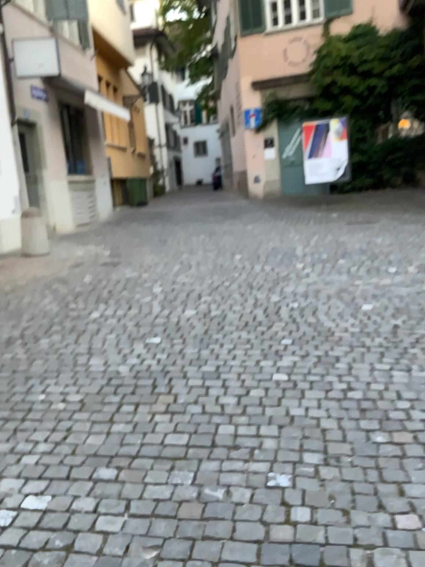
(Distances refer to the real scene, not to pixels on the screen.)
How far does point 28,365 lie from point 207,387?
1.21 metres

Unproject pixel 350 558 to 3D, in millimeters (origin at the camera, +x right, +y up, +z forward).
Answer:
(438, -872, 1906)

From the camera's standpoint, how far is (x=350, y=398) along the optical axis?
122 inches

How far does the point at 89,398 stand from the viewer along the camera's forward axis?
10.4ft

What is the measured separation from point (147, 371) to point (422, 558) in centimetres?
197

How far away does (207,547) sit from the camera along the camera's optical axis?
198 cm

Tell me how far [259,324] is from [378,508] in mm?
2275

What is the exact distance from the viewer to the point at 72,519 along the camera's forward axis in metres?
2.15

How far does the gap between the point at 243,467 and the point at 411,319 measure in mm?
2362

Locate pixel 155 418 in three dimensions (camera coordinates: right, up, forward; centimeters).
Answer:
(-28, -67, 293)

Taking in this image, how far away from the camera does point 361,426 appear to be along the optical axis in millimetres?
2796

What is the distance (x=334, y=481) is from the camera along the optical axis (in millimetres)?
2347

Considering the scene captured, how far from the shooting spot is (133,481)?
2386 mm

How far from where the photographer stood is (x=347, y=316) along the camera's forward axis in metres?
4.49

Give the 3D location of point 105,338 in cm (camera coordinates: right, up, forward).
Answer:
(-75, -39, 418)

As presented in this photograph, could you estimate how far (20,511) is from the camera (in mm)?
2209
